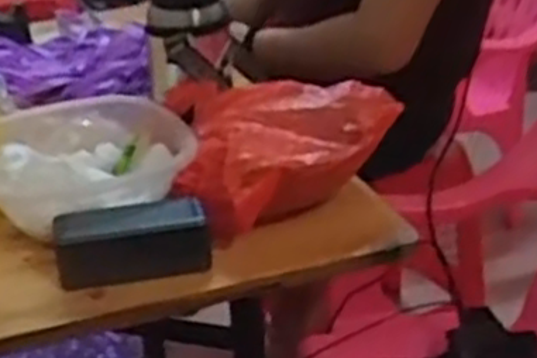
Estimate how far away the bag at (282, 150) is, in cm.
89.0
